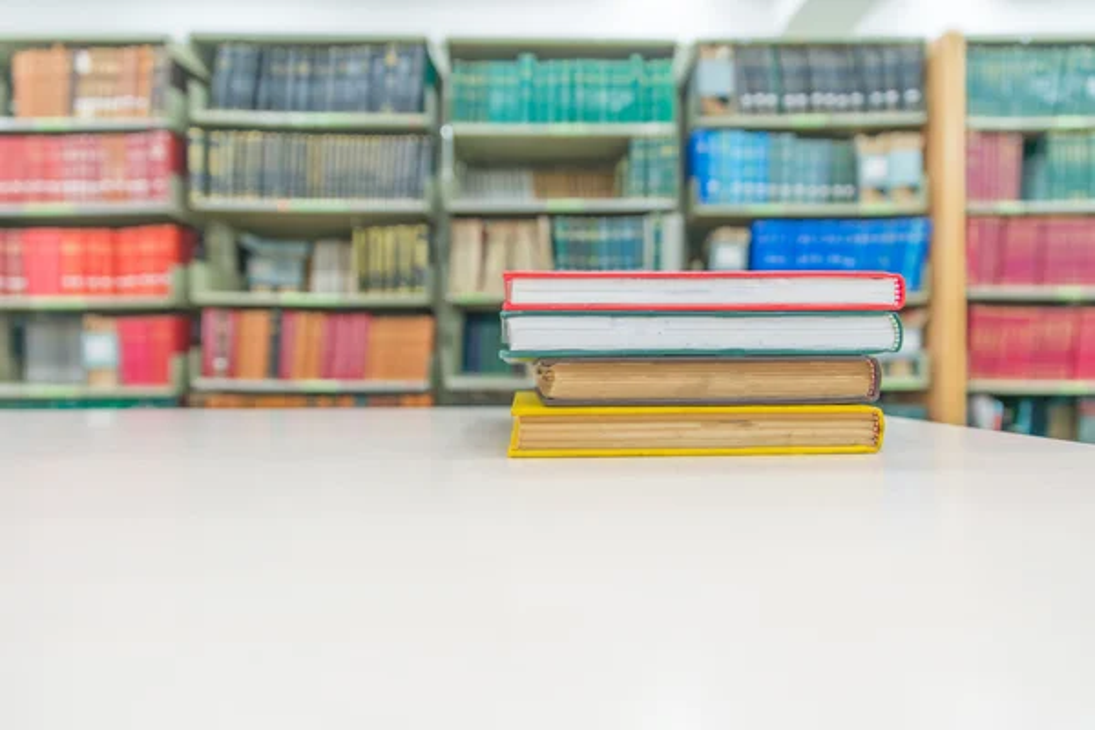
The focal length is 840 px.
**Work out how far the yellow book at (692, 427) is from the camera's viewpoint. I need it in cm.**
39.5 cm

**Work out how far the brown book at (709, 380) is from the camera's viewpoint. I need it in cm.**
39.2 cm

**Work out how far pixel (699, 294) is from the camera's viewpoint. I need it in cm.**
39.1 cm

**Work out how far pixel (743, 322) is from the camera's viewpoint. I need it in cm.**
39.2 cm

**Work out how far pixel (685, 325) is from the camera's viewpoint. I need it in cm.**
39.0 cm

